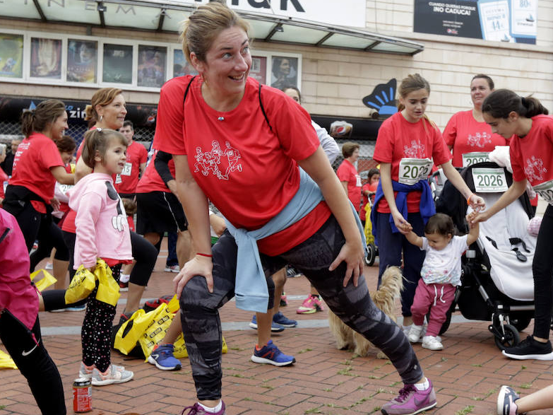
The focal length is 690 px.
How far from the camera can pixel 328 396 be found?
13.3 feet

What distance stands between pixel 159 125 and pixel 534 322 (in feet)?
10.5

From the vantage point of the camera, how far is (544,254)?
472 centimetres

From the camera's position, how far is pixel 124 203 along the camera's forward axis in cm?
668

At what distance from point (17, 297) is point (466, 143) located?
4.48 m

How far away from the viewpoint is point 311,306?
7.15 m

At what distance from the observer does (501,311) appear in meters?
5.25

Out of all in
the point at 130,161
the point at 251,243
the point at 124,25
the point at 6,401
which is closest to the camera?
the point at 251,243

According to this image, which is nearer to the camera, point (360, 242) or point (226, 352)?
point (360, 242)

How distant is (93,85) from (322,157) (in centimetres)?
1526

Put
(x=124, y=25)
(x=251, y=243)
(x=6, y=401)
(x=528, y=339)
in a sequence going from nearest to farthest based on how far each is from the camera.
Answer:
(x=251, y=243) < (x=6, y=401) < (x=528, y=339) < (x=124, y=25)

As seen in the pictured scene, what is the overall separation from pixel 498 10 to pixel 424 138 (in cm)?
1615

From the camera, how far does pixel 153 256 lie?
5.13 m

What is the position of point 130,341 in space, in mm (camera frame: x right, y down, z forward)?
(-1042, 961, 4956)

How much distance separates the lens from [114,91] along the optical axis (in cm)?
595

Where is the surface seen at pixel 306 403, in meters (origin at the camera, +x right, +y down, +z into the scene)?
(0.18, 1.12, 3.92)

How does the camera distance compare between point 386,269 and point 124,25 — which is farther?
point 124,25

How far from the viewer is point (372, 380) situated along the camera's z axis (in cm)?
442

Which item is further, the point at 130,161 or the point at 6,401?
the point at 130,161

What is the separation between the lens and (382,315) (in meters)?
3.49

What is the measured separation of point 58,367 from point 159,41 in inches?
559

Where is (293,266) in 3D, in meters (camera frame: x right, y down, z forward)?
(0.08, 0.28, 3.30)

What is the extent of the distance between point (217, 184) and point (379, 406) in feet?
5.42
